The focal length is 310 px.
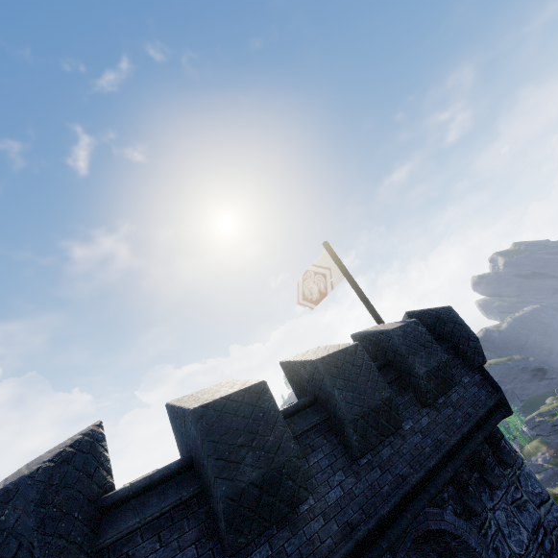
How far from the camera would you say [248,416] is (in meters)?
4.75

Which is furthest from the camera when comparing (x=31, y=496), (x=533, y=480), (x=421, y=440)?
(x=533, y=480)

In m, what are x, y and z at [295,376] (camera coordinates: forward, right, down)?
(6.59, 0.35, 2.14)

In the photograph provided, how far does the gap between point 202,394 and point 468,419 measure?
6.44 metres

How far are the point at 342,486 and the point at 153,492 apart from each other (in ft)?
9.94

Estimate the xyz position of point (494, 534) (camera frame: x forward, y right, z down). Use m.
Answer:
(6.46, 4.45, 5.35)

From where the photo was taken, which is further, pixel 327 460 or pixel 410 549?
pixel 410 549

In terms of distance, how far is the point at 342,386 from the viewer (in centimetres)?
586

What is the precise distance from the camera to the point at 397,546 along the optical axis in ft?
17.8

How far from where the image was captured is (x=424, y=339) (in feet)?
25.8

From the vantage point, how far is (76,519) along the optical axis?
11.6 feet

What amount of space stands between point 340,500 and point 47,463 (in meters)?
4.26

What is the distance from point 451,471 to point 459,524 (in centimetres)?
92

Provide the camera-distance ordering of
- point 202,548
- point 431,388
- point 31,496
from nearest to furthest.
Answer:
point 31,496 → point 202,548 → point 431,388

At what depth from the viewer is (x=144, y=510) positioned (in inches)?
155

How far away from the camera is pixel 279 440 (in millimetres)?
4731

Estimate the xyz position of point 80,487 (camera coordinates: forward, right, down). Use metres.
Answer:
(3.76, -2.42, 2.58)

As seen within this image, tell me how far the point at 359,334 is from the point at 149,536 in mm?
6045

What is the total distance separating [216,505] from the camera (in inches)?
159

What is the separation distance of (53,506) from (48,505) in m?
0.06

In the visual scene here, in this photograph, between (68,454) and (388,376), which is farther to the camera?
(388,376)

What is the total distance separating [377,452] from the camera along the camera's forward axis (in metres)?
5.91

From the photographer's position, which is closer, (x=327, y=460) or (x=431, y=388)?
(x=327, y=460)
